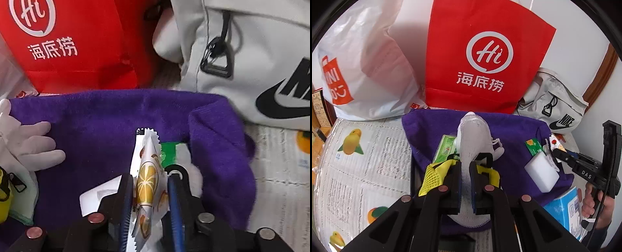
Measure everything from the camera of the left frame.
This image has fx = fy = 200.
Estimate the camera's range to the grey pouch at (293, 36).
1: 5.1 in
2: 10.9 in
3: 22.9 in
Answer:
1: 5.1 in
Assess if the spot at (269, 19) is at a larger distance from the camera than the purple towel at (113, 118).
1: Yes
2: No
Answer:
2: No
Check if the spot at (54, 144) is closer to camera than the glossy foil sachet at (147, 187).
1: Yes
2: No
Answer:
2: No
